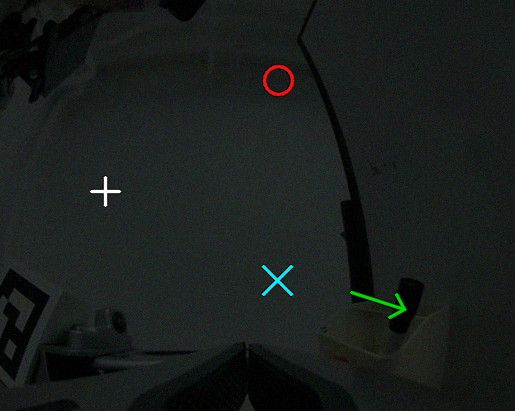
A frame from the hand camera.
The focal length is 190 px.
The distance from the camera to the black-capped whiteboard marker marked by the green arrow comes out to 0.1 m.
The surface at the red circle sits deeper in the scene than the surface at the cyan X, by 1.0 m.
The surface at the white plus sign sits 1.3 m from the camera.
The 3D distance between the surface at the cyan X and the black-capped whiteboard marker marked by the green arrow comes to 1.3 m.
